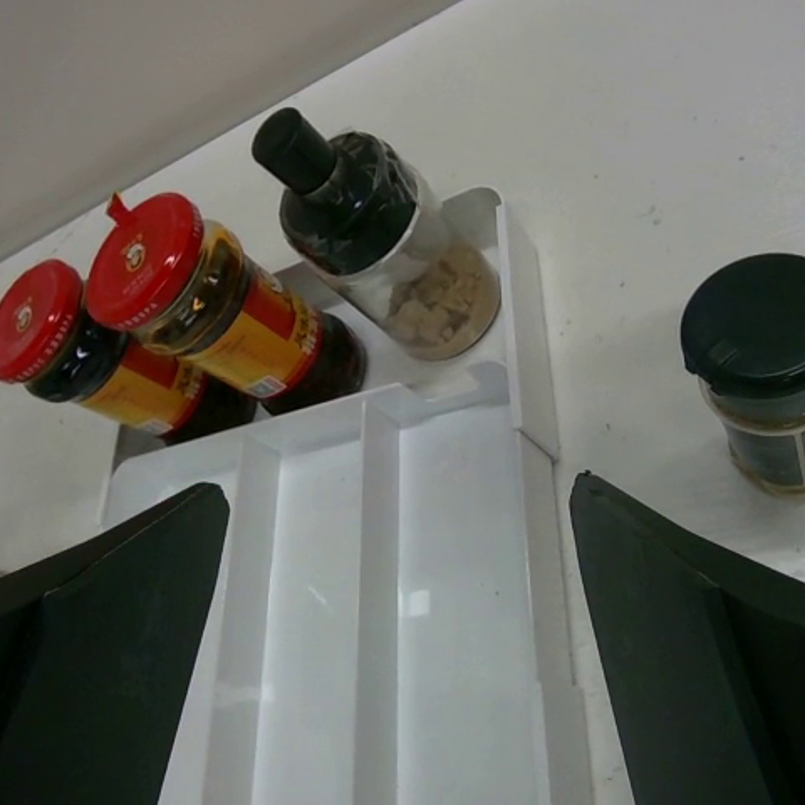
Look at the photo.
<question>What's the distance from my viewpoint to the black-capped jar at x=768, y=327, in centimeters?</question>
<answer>16.5 cm</answer>
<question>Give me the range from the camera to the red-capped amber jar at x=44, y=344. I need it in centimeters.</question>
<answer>30.1 cm</answer>
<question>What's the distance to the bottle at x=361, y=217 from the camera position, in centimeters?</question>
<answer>26.0 cm</answer>
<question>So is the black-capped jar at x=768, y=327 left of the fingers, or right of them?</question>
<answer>right</answer>
